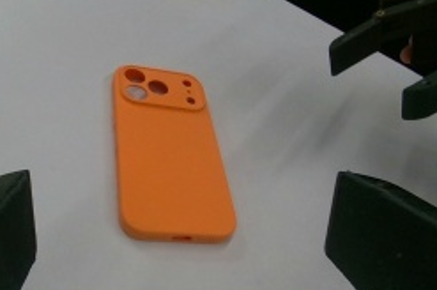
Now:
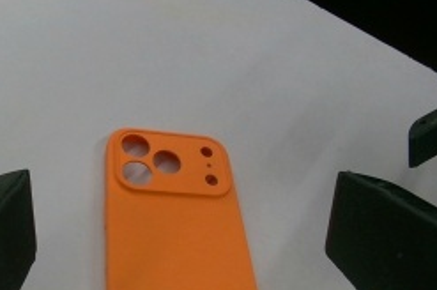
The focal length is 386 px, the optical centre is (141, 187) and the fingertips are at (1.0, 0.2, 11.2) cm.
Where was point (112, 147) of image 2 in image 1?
[117, 75]
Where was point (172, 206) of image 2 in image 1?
[163, 114]
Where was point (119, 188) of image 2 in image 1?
[124, 101]
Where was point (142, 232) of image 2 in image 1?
[142, 128]
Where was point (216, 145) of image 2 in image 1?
[194, 80]
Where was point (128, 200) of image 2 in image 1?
[131, 109]
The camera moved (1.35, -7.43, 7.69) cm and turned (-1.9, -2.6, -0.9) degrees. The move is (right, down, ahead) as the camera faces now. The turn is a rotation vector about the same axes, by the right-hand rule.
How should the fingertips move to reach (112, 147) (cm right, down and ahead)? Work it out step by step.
Same point in image 1: (117, 75)
Lens distortion: small
Without the rotation = (117, 75) rotated by (1.9, 2.6, 0.9) degrees = (136, 61)
Parallax in y = 61 - 147 = -86 px
Pixels from centre = 61 - 187 = -126 px
Depth = (focal length · move down - pixels from centre · move ahead) / parallax = (386 · (-7.43) - (-126) · 7.69) / (-86) = (-2867.98 - (-968.94)) / (-86) = -1899.04 / (-86) = 22.1 cm
Right of the camera = (x - centre x) · depth / focal length = (112 - 141) · 22.1 / 386 = -1.7 cm
Down from the camera = (y - centre y) · depth / focal length = (147 - 187) · 22.1 / 386 = -2.3 cm
Offset = (right, down, depth) - fingertips = (-1.7, -2.3, 22.1) - (1.0, 0.2, 11.2) = (-2.7, -2.5, 10.9) cm
Between the fingers? no
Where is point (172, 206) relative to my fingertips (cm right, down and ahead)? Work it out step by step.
Same point in image 1: (163, 114)
Lens distortion: small
Without the rotation = (163, 114) rotated by (1.9, 2.6, 0.9) degrees = (182, 101)
Parallax in y = 101 - 206 = -105 px
Pixels from centre = 101 - 187 = -86 px
Depth = (focal length · move down - pixels from centre · move ahead) / parallax = (386 · (-7.43) - (-86) · 7.69) / (-105) = (-2867.98 - (-661.34)) / (-105) = -2206.64 / (-105) = 21.0 cm
Right of the camera = (x - centre x) · depth / focal length = (172 - 141) · 21.0 / 386 = 1.7 cm
Down from the camera = (y - centre y) · depth / focal length = (206 - 187) · 21.0 / 386 = 1.0 cm
Offset = (right, down, depth) - fingertips = (1.7, 1.0, 21.0) - (1.0, 0.2, 11.2) = (0.7, 0.8, 9.8) cm
Between the fingers? no
